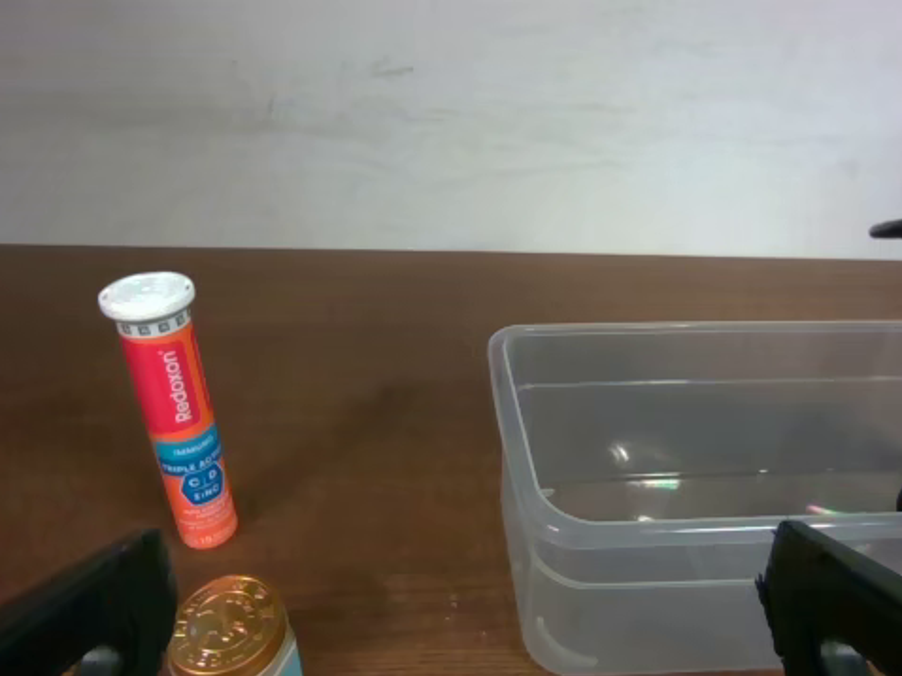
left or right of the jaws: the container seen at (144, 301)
Left.
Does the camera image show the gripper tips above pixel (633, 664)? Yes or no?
Yes.
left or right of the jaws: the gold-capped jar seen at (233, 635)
Left.
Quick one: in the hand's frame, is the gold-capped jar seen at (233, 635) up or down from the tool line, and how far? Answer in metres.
Down 0.109 metres.
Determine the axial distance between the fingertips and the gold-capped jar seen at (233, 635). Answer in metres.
0.071 metres.
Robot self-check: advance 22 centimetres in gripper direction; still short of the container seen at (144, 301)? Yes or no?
No.
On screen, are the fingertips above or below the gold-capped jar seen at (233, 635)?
Above.
